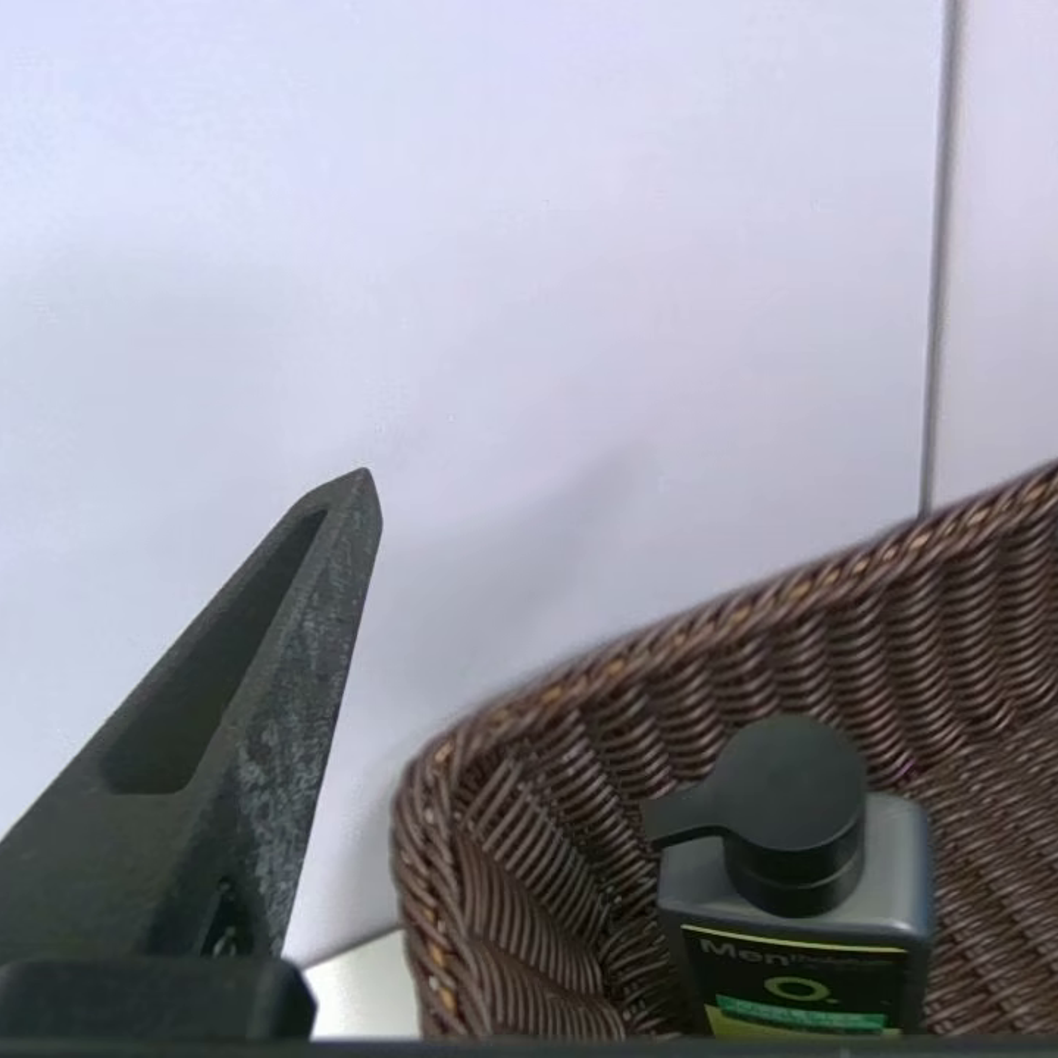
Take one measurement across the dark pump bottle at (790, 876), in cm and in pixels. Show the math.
True size: about 6.2 cm
Endpoints: (659, 878), (930, 874)
Size in pixels = sqrt((930 - 659)^2 + (878 - 874)^2) = 271 px
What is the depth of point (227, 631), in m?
0.091
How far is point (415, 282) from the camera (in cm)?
19.6
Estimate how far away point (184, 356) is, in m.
0.189
